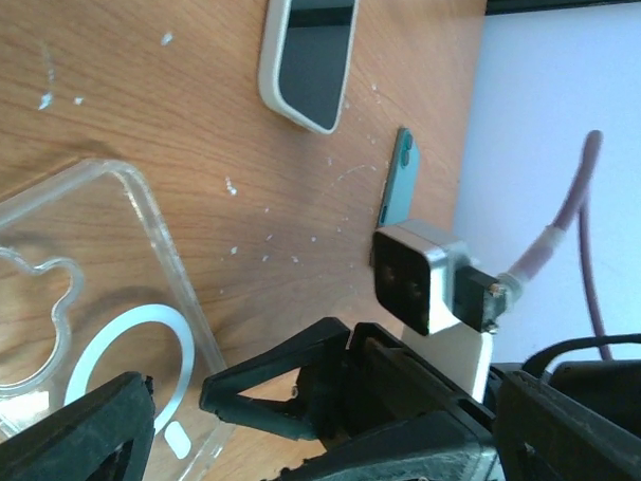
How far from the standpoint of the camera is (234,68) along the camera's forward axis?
189 millimetres

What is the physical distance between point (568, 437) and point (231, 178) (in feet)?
0.549

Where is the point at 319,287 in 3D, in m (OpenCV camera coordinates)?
(0.000, 0.034, 0.304)

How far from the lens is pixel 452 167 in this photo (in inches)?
27.43

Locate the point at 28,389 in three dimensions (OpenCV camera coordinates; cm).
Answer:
(-9.1, 4.6, 12.5)

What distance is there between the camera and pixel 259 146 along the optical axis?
0.214m

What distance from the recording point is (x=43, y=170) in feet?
0.398

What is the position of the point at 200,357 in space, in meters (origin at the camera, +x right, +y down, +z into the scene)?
(-0.057, 0.056, 0.196)

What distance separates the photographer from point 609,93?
715mm

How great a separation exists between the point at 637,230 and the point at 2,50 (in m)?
0.841

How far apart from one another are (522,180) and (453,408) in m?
0.706

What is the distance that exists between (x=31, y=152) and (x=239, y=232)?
4.09 inches

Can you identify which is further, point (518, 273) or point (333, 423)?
point (333, 423)

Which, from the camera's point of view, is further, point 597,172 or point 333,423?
point 597,172

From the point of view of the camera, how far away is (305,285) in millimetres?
283

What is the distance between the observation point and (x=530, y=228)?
753mm

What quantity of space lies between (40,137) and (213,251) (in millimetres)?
88

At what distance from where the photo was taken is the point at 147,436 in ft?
0.303

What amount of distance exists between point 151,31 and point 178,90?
0.073ft

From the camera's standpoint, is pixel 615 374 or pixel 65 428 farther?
pixel 615 374

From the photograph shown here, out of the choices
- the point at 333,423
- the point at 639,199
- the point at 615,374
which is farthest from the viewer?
the point at 639,199

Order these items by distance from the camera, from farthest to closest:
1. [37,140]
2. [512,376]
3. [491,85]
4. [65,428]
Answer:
[491,85] → [37,140] → [512,376] → [65,428]

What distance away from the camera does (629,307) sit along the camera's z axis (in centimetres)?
68.4
